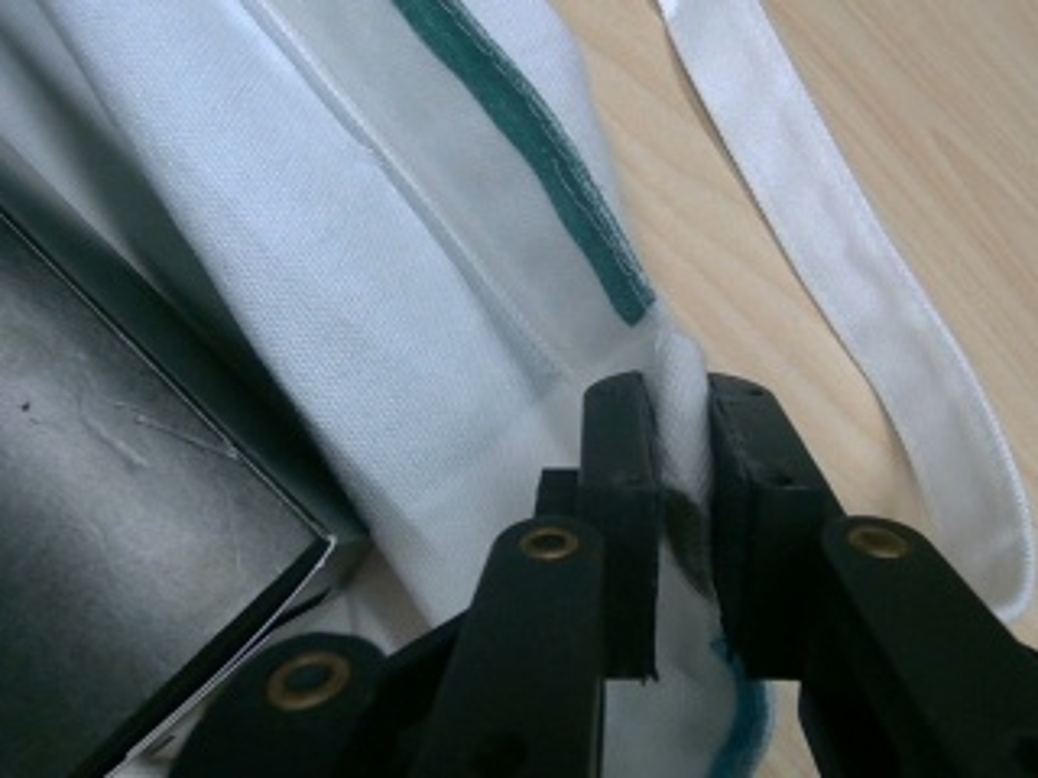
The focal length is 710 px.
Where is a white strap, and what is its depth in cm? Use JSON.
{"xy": [828, 235], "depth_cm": 18.8}
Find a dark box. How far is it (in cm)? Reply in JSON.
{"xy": [141, 526], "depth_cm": 8.7}
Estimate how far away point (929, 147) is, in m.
0.21
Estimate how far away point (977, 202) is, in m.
0.21
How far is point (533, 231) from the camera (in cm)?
15.4
